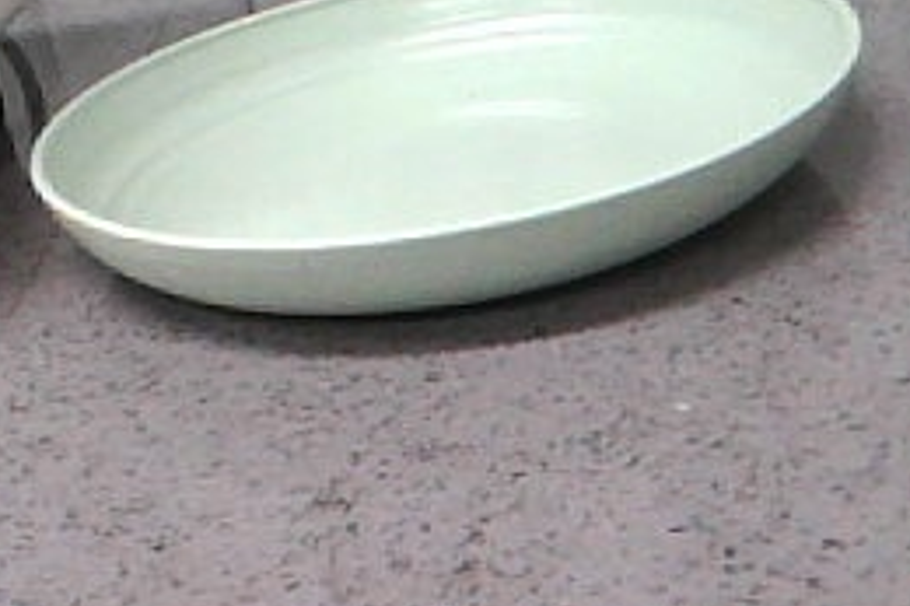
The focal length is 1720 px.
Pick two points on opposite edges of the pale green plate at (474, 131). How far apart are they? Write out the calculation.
Actual size ≈ 18.1 cm
Edge pixels: (56, 216), (855, 56)
Size in pixels = √((855 − 56)² + (216 − 56)²) = 815 px
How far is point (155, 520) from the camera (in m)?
0.31
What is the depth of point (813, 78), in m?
0.40
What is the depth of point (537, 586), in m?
0.27
